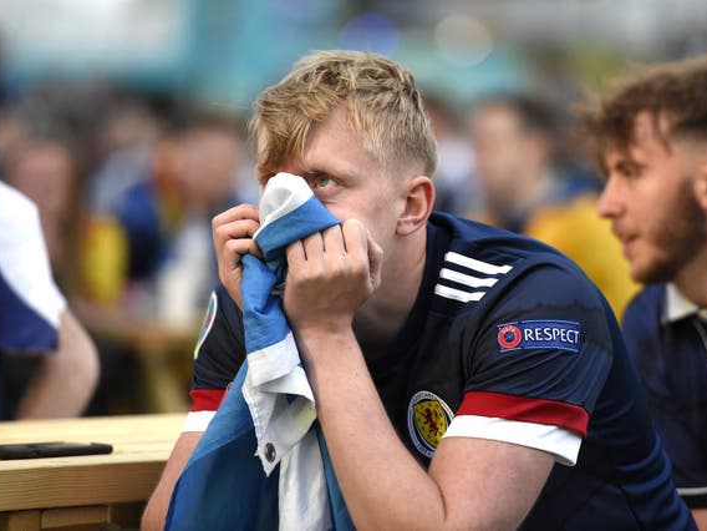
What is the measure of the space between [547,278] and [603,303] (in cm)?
14

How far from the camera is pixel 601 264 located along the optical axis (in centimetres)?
551

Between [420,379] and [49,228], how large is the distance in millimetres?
4765

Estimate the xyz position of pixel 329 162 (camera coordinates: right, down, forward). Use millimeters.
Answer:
(-49, -206, 2432)

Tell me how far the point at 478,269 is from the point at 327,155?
0.40 metres

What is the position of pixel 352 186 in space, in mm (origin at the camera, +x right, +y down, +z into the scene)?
(-1, -160, 2447)

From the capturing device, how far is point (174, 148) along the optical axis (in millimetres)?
10808

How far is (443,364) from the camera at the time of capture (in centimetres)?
246

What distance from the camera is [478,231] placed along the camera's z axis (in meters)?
2.72

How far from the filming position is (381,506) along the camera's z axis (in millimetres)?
2183

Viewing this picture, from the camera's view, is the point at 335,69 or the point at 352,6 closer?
the point at 335,69

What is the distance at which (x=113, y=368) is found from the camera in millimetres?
6801

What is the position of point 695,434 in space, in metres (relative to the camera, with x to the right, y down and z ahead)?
(0.94, 0.46, 3.31)

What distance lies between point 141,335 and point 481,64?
10510 mm

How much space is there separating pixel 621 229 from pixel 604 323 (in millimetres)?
1155

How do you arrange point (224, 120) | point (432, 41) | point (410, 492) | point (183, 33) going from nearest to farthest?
point (410, 492) < point (224, 120) < point (183, 33) < point (432, 41)

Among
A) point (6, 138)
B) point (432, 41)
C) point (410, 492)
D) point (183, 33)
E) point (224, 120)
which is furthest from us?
point (432, 41)

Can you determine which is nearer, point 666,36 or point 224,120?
point 224,120

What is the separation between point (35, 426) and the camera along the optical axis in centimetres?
312

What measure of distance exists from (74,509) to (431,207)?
98 centimetres

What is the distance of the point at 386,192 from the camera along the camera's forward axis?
2495 mm

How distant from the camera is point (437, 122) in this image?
11125mm

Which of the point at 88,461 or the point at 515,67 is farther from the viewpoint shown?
the point at 515,67
